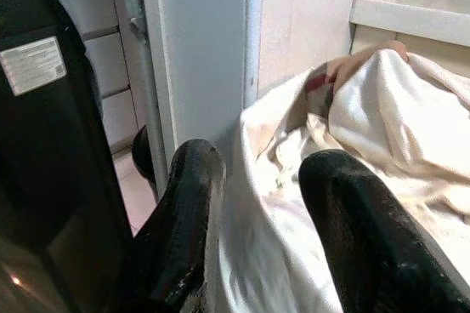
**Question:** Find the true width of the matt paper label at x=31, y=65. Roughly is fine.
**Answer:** Looks like 6 cm.

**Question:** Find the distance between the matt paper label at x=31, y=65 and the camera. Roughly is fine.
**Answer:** Close to 37 cm.

